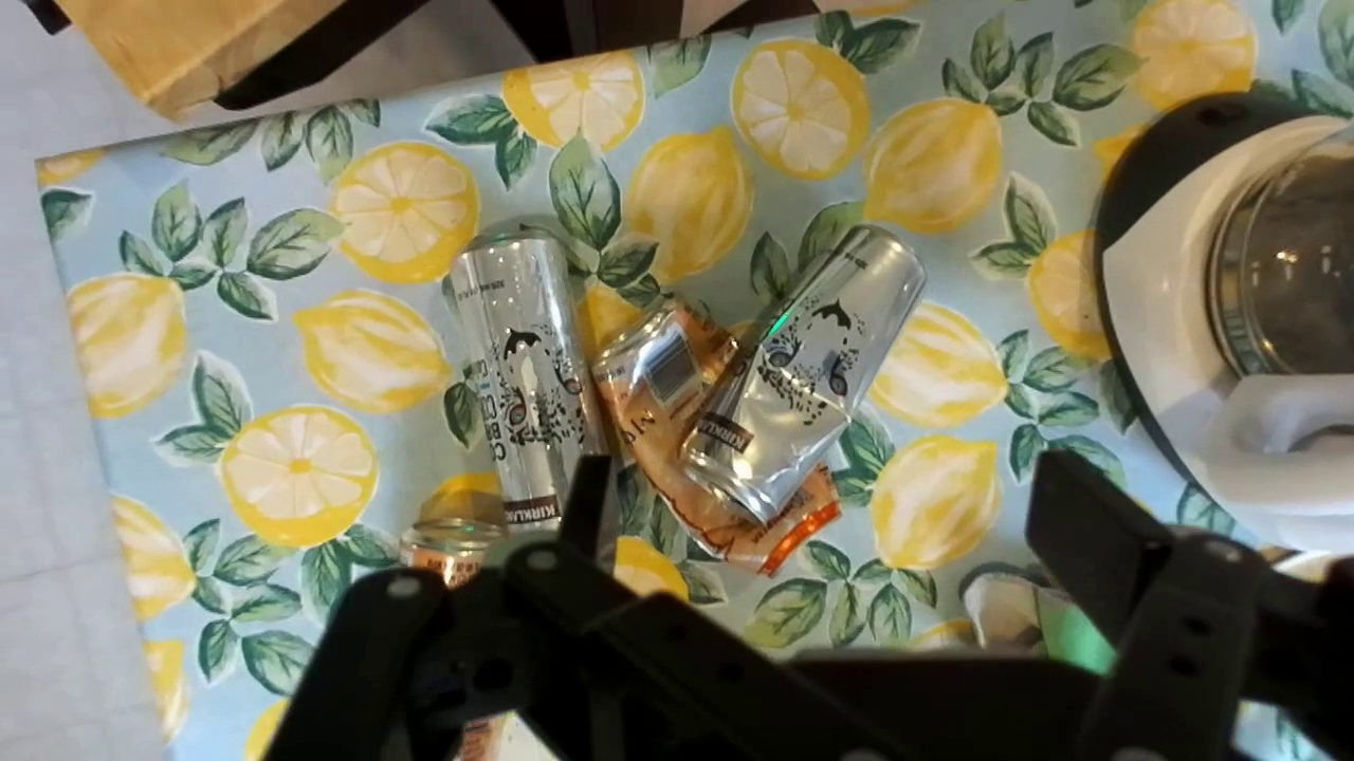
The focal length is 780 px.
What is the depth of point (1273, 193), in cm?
38.0
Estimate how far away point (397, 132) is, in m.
0.422
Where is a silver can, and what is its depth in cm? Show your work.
Pixel: (787, 397)
Endpoints: (717, 493), (902, 243)
Span in pixels = sqrt((902 - 717)^2 + (493 - 243)^2) = 311 px
True span: about 15.0 cm
Distance from the camera = focal length * true span / span in pixels = 780 * 15.0 / 311 = 37.6 cm
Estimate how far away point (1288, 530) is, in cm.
38.6
